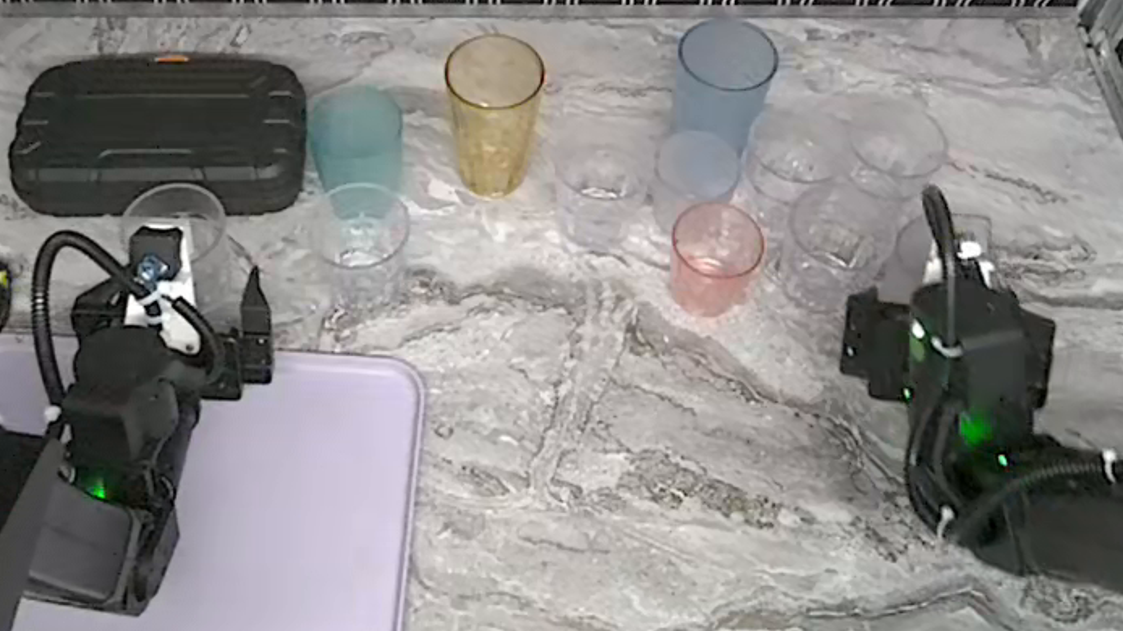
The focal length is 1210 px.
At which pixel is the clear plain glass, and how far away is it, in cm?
(604, 173), 107.5 cm
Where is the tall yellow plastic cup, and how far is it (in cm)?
(495, 102), 97.5 cm
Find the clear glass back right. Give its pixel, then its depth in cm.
(897, 143), 107.0 cm
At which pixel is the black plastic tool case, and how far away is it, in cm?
(228, 138), 102.5 cm
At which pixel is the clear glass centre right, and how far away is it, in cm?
(801, 170), 108.5 cm
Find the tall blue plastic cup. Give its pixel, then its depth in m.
(725, 68), 0.983 m
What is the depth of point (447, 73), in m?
0.997
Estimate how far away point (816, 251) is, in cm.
103.8
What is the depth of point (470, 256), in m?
1.043
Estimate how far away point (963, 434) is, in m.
0.717
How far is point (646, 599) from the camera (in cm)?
86.4
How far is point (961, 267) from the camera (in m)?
0.794
